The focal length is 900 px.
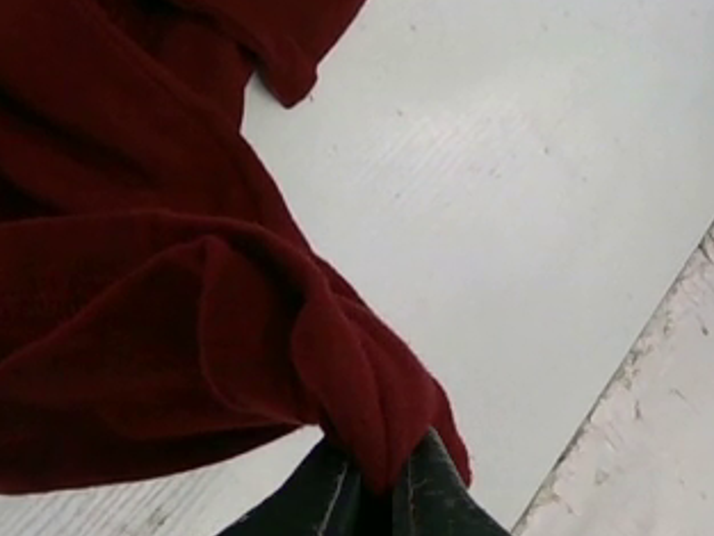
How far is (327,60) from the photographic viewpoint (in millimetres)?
378

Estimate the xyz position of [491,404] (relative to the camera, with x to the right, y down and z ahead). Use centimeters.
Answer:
(6.2, 6.3, 40.5)

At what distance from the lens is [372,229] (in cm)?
38.2

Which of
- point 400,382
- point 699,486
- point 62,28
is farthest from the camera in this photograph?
point 699,486

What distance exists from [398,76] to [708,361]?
9.23 inches

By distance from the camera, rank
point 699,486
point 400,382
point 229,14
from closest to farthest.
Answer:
point 400,382 → point 229,14 → point 699,486

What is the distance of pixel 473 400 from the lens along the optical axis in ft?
1.31

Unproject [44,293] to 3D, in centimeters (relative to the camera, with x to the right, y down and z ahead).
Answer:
(-8.7, 0.7, 25.6)

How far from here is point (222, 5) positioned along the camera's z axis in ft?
1.11

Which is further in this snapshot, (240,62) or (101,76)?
(240,62)

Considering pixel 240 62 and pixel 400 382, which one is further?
pixel 240 62

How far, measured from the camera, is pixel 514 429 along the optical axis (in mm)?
409

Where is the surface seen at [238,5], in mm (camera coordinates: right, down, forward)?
(-43, -96, 342)

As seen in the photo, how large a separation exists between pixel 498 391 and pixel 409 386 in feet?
0.93

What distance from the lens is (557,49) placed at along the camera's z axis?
17.29 inches

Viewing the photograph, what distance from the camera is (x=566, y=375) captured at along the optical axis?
1.402 feet

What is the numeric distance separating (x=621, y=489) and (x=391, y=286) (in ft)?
0.55

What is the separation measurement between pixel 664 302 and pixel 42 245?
0.33 metres

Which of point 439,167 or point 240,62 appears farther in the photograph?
point 439,167

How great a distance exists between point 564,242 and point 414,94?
105mm

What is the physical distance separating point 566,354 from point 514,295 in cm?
4.3

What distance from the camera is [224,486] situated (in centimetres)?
34.2

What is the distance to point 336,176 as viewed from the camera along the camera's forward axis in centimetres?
37.6
